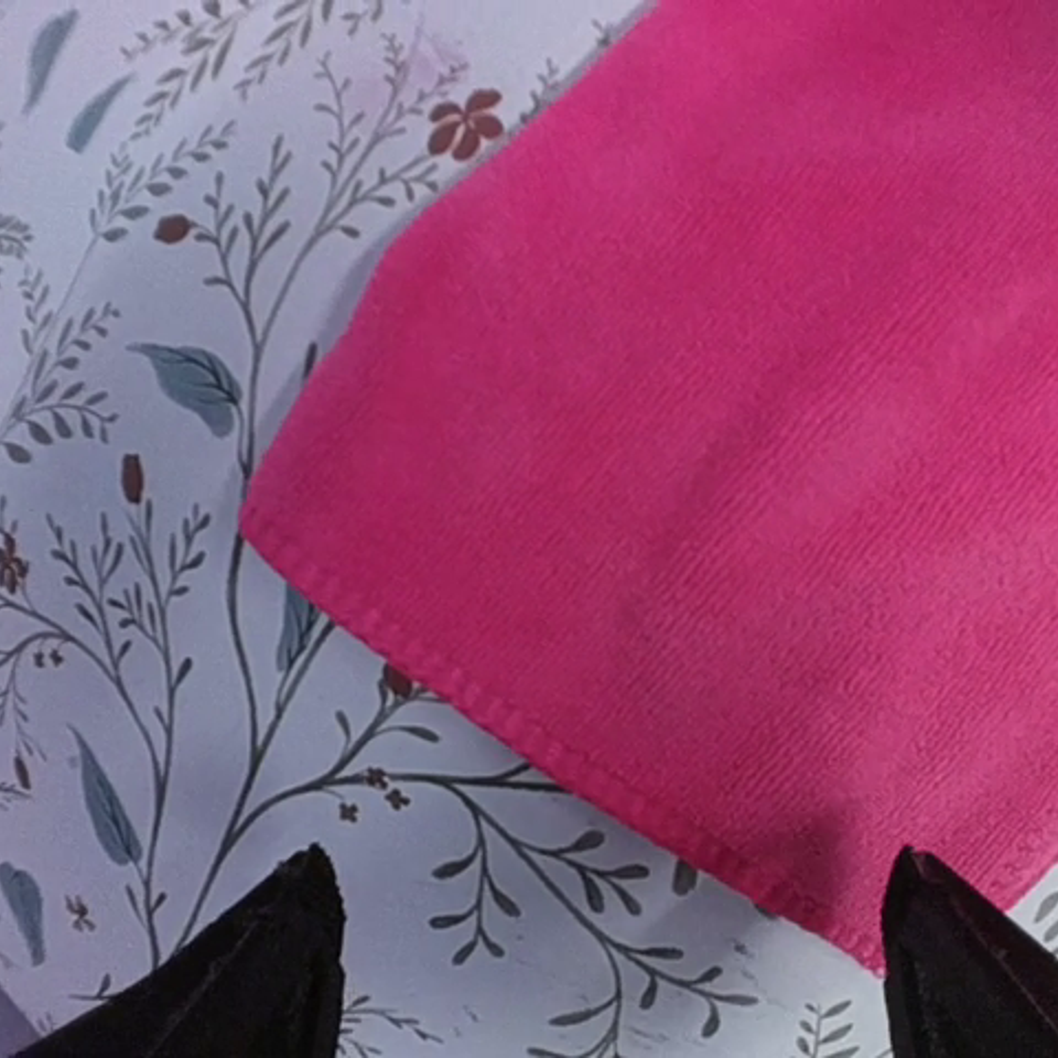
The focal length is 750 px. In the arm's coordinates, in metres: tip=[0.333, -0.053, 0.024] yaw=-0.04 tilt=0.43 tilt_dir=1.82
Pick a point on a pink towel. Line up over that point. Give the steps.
Pink towel: at (816, 446)
Where the gripper would land: (628, 840)
Offset right in the image ≈ 0.029 m
Offset up in the image ≈ 0.062 m
Image right, in the arm's axes = (cos(yaw), sin(yaw)) = (cos(-0.04), sin(-0.04)) = (0.999, -0.040)
Image up, in the arm's axes = (-sin(yaw), cos(yaw)) = (0.040, 0.999)
Move = offset right × image right + offset up × image up = 0.029 × (0.999, -0.040) + 0.062 × (0.040, 0.999) = (0.031, 0.061) m
Target = tip + move = (0.333, -0.053) + (0.031, 0.061) = (0.364, 0.008) m
Distance to move = √(0.031² + 0.061²) = 0.068 m
Already lined up (within 0.02 m)? 0.068 ≥ 0.02, so no
